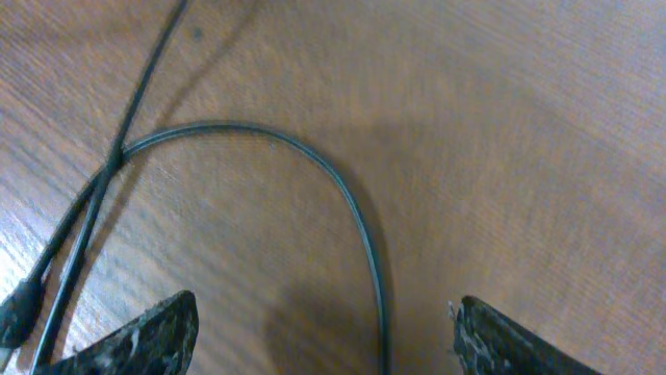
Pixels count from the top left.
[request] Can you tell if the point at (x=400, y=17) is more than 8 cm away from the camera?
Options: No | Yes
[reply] Yes
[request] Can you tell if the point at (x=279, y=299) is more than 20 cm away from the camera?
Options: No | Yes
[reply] No
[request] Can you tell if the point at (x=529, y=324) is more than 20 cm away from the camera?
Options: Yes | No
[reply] No
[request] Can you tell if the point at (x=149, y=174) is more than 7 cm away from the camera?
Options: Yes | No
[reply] Yes
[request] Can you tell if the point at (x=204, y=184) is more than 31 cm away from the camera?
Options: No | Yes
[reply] No
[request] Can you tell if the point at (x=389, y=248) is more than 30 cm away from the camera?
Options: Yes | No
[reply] No
